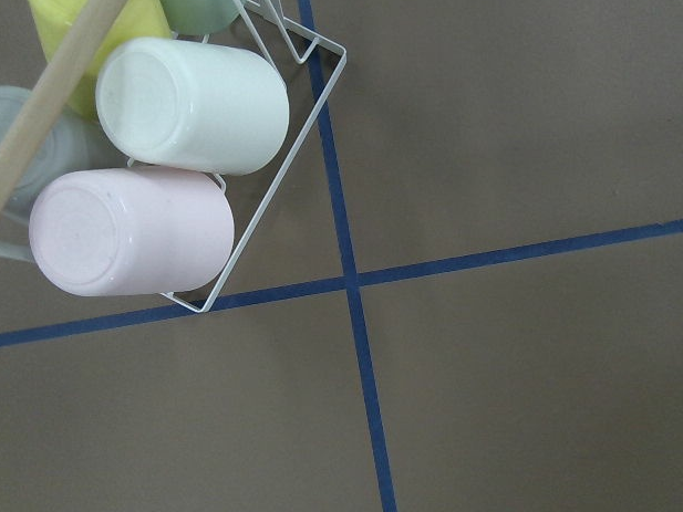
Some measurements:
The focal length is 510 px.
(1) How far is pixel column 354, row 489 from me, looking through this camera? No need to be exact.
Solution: 15 inches
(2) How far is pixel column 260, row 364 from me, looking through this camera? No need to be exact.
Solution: 15 inches
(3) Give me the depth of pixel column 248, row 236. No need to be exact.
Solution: 15 inches
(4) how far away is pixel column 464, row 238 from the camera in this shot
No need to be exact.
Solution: 15 inches
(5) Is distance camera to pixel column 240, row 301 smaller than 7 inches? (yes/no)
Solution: no
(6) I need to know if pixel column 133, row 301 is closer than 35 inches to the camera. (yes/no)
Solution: yes
